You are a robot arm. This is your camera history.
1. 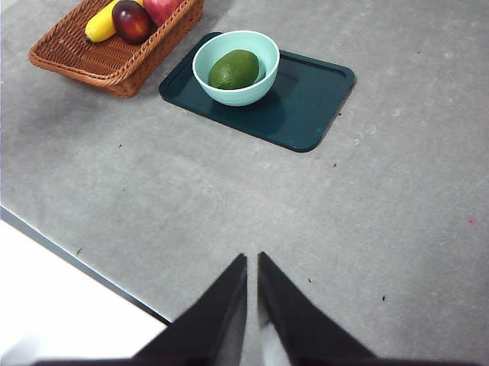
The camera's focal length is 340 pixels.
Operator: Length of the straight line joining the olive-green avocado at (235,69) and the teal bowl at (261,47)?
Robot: 2.6 inches.
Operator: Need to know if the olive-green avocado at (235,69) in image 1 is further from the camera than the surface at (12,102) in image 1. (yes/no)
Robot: No.
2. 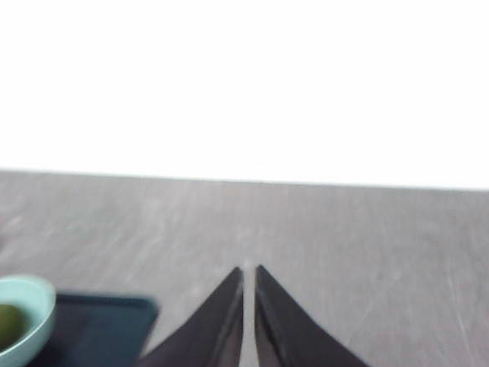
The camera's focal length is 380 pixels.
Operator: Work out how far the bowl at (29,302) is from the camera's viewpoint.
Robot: 16.9 inches.
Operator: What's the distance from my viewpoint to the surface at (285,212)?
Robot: 27.5 inches.
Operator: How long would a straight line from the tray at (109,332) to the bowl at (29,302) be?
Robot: 3.8 inches.
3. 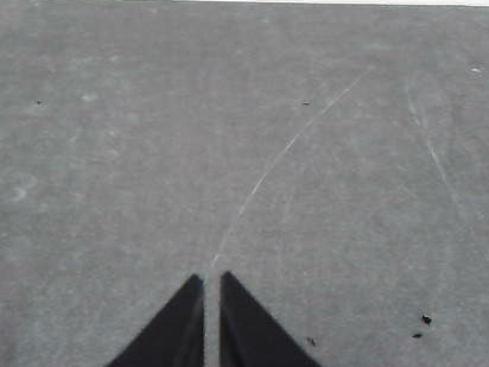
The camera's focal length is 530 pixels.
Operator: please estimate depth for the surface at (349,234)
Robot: 13.2 inches.
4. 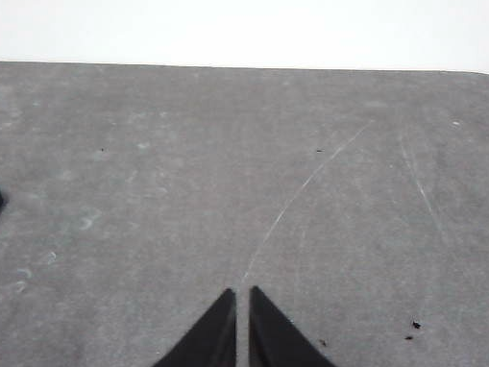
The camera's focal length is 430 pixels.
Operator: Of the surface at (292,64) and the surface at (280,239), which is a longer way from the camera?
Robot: The surface at (292,64).
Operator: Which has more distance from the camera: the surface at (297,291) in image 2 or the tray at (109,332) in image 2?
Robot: The surface at (297,291) in image 2.
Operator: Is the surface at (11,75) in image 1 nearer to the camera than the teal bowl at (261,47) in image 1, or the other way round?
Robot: The teal bowl at (261,47) in image 1.
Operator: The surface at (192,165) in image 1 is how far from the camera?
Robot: 18.3 inches.
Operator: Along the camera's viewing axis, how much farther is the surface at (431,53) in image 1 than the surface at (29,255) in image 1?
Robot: 3.9 inches.
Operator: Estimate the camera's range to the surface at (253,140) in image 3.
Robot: 16.4 inches.
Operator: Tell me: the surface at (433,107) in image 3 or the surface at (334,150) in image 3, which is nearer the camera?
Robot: The surface at (334,150) in image 3.
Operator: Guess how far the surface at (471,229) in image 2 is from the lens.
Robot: 25.8 inches.
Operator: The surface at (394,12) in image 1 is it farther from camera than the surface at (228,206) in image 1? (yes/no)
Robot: Yes.
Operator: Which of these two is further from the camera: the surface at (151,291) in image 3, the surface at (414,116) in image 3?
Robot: The surface at (414,116) in image 3.
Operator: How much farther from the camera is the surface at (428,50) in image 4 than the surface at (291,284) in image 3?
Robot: 16.6 inches.
